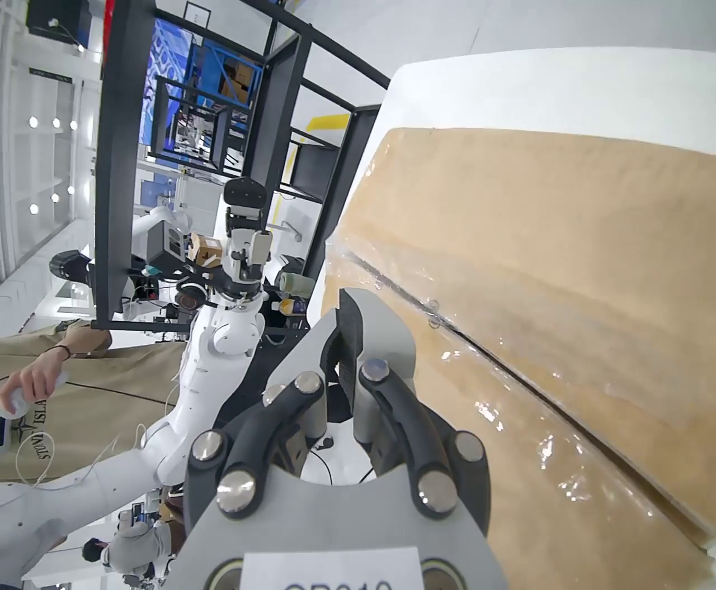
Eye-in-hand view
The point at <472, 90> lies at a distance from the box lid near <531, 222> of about fourteen inches.
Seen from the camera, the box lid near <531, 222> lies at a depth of six inches.
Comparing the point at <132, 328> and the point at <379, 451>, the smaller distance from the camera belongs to the point at <379, 451>.
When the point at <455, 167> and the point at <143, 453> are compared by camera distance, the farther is the point at <143, 453>.
